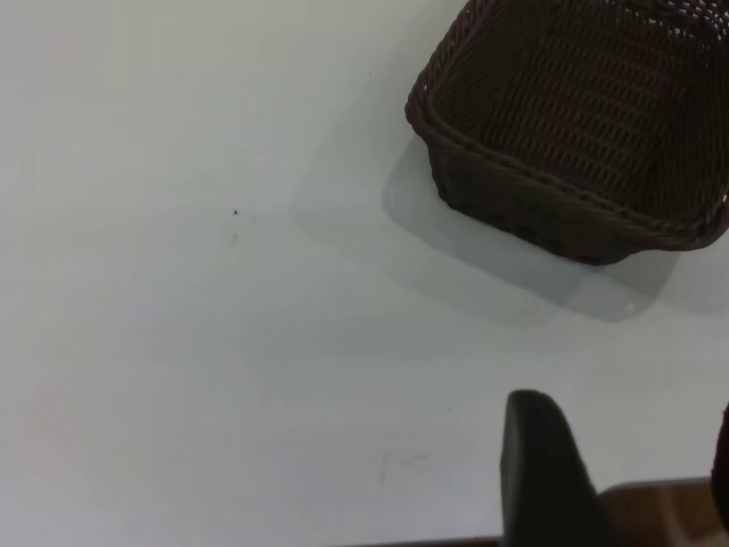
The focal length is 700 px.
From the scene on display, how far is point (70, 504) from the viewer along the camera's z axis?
1.332 ft

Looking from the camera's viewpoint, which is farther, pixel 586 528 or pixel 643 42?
pixel 643 42

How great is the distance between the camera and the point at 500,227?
484mm

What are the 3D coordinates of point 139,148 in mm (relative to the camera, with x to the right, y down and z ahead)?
(-172, -99, 520)

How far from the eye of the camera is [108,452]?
419 mm

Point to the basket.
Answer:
(581, 125)

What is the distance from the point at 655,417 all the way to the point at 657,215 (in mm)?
129

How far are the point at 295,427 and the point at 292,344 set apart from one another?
5.5cm

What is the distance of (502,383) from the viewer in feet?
1.44

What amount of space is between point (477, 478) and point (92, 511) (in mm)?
223

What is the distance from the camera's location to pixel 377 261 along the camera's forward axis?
479 mm

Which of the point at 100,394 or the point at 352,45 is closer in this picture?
the point at 100,394

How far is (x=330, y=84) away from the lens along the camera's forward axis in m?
0.55

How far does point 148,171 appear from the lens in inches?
20.11

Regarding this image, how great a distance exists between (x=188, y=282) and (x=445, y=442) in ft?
0.66

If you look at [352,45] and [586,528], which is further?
[352,45]

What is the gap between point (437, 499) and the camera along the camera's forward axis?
407 millimetres

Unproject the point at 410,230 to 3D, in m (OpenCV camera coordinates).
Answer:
(0.027, -0.036, 0.490)
